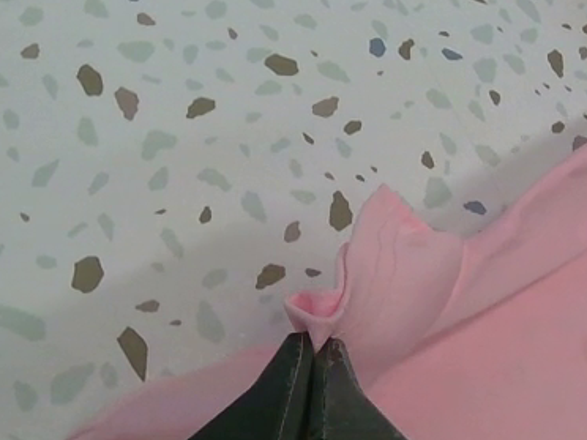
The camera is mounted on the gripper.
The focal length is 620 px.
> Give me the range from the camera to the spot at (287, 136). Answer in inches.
About 14.5 inches.
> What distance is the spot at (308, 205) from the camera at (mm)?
About 354 millimetres.
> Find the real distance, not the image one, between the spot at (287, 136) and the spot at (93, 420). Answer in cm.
About 18.6 centimetres.
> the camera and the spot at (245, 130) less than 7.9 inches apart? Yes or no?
No.
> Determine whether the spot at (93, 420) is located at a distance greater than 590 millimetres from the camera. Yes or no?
No.
